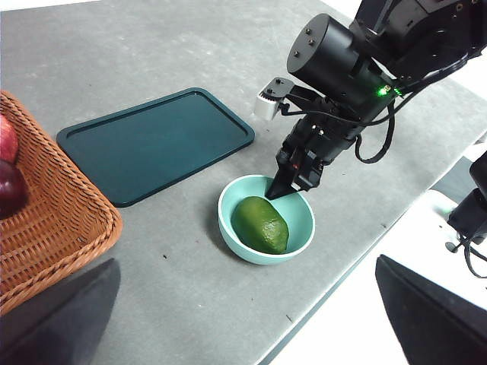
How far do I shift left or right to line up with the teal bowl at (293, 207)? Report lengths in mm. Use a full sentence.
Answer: Lining my fingers up with the teal bowl at (293, 207) takes a sideways move of 58 mm right.
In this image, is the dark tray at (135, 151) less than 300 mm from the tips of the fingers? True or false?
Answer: False
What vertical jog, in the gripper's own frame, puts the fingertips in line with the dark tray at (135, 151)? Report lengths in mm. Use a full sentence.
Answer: The up/down move of the end effector in its own frame that lines it up with the dark tray at (135, 151) is 64 mm down.
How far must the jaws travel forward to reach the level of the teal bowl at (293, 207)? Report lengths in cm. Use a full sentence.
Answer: The forward distance from the fingertips along the approach axis to the teal bowl at (293, 207) is 31.4 cm.
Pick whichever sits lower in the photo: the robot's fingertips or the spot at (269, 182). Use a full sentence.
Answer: The robot's fingertips are lower in the photo.
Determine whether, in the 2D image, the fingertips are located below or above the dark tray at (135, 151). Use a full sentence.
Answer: The fingertips appear below the dark tray at (135, 151) in the 2D image.
